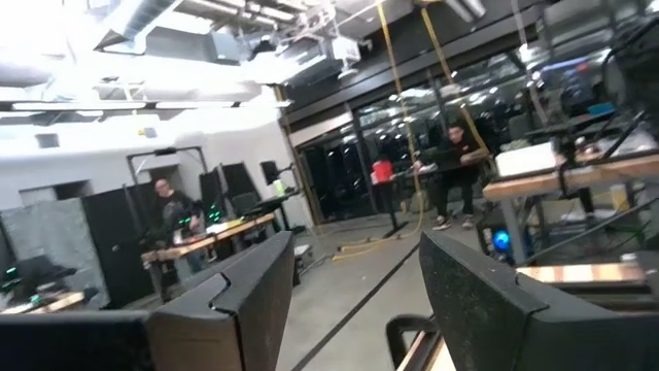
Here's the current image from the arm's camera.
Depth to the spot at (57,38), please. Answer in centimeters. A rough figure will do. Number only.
299

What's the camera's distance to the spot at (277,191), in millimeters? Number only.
4454

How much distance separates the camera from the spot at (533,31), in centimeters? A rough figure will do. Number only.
376

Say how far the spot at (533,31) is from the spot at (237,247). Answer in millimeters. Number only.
4169

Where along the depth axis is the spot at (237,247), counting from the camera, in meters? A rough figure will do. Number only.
3.76

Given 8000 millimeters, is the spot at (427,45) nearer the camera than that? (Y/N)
Y

